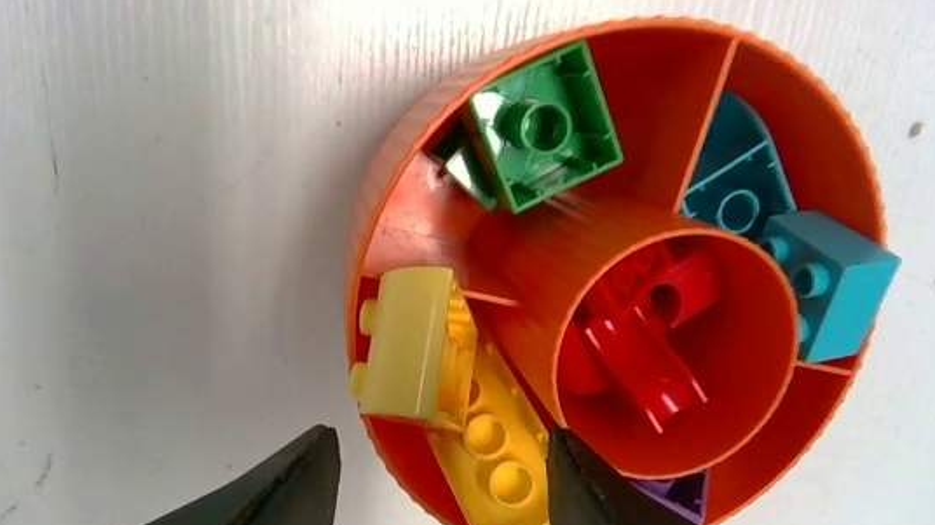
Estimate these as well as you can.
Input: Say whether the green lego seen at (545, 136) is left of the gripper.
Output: No.
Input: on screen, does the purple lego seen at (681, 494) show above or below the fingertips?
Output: Below.
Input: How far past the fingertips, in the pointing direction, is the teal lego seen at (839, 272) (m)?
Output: 0.051 metres.
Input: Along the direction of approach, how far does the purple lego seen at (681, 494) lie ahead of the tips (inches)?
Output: 0.4 inches.
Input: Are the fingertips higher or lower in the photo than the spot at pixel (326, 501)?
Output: Higher.
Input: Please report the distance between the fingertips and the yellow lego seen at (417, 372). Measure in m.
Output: 0.017 metres.
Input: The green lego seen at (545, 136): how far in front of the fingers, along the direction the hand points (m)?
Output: 0.072 metres.
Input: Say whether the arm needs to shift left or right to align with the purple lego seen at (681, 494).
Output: Right.
